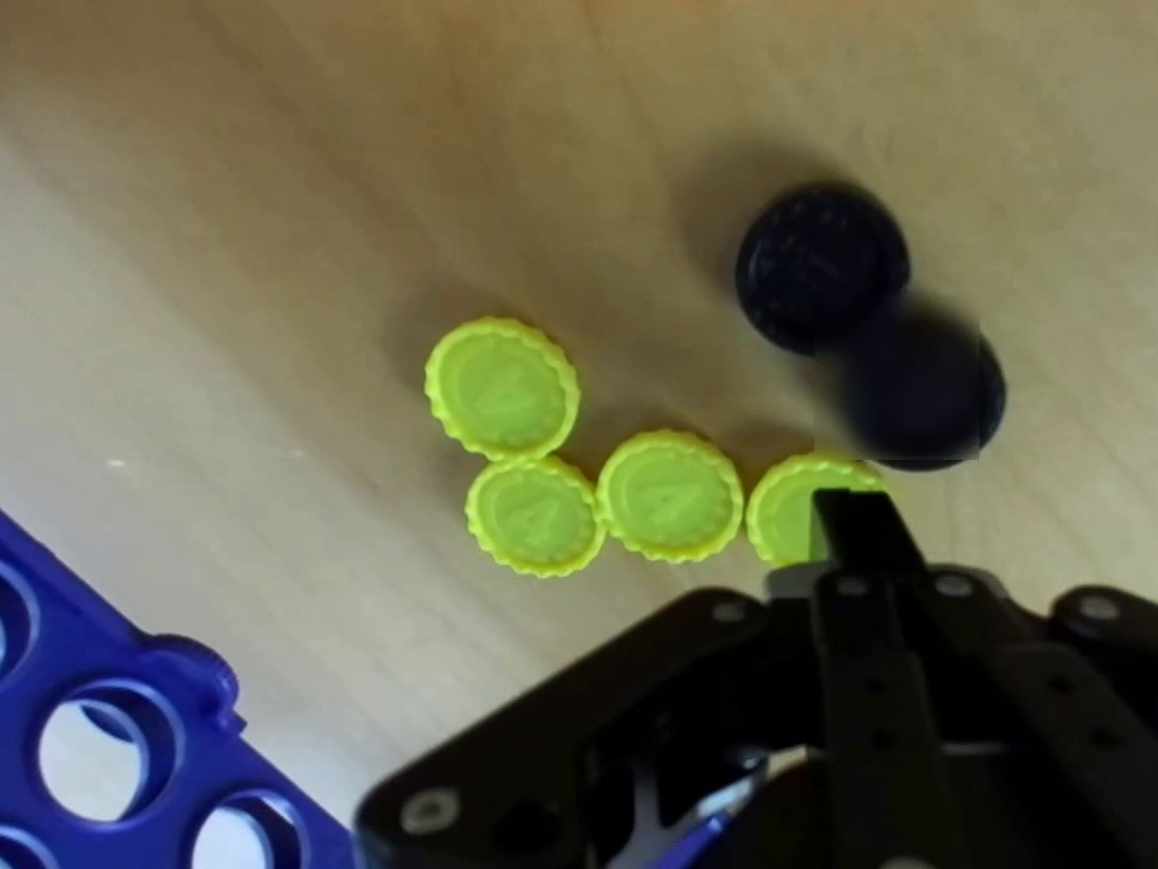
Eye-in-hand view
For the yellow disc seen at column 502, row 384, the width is 32 mm.
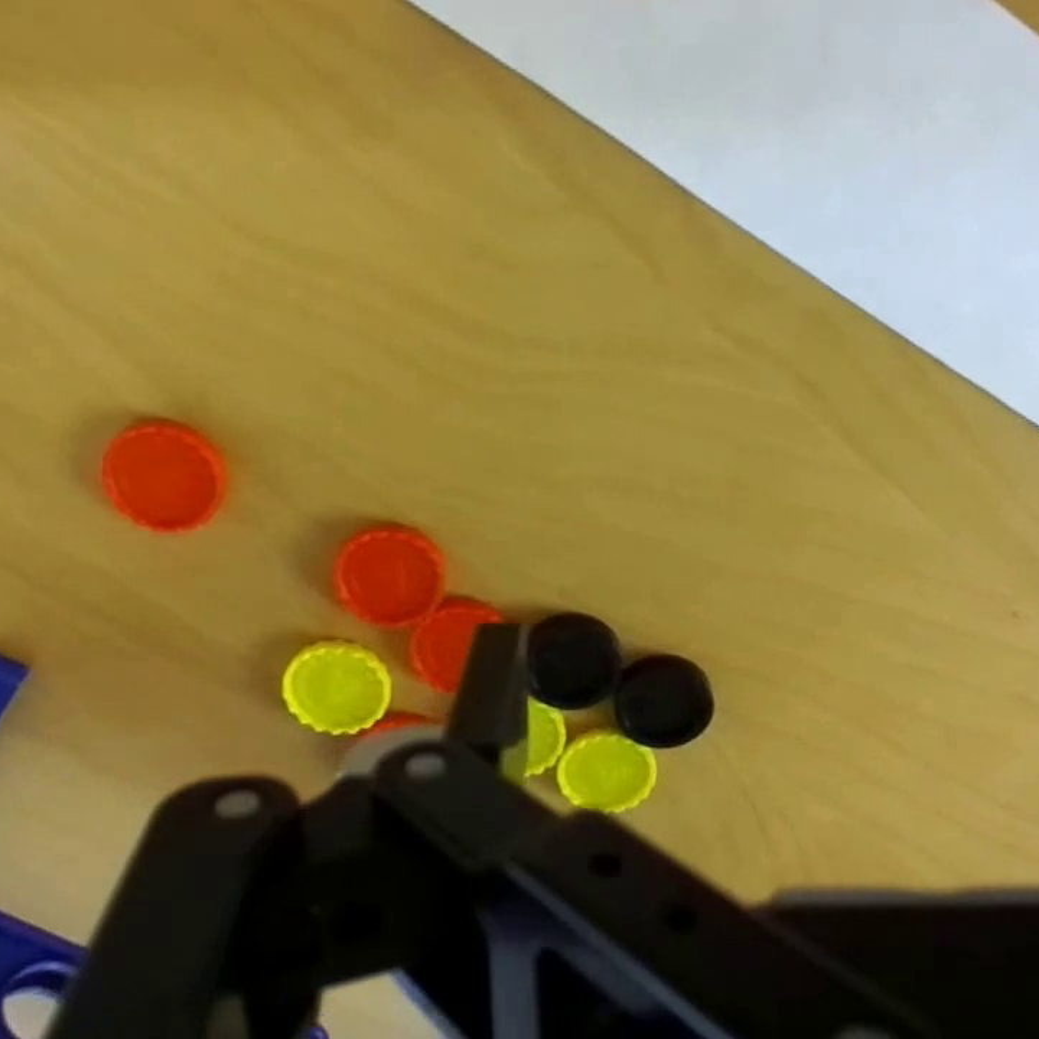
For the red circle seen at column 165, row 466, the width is 33 mm.
